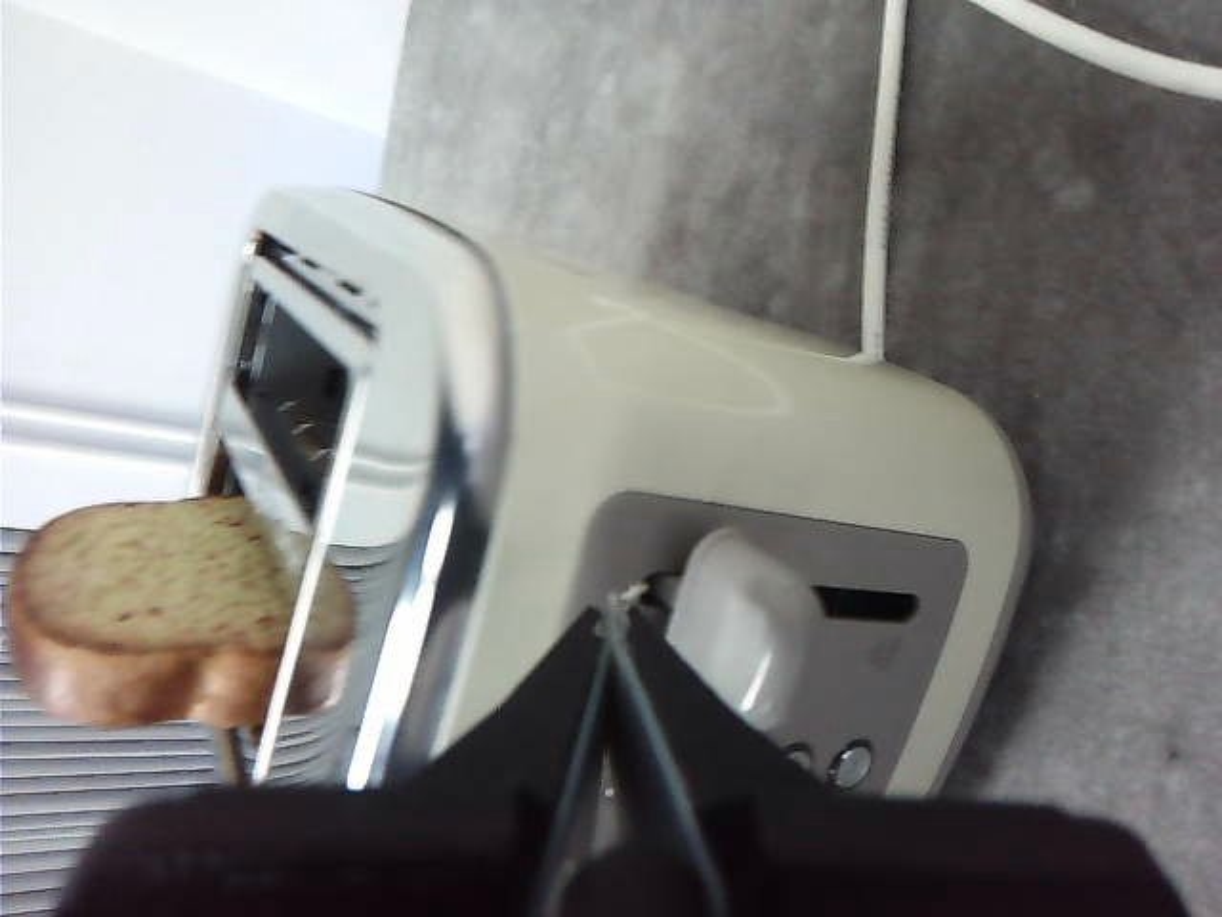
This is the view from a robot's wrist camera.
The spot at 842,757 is 69mm above the work surface.
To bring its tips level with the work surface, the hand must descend 157mm.
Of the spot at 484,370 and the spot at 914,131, the spot at 914,131 is lower.
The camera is 234mm above the work surface.
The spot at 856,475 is 87mm above the work surface.
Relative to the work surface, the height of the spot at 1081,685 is 0mm.
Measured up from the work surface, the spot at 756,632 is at 138mm.
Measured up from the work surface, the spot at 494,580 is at 169mm.
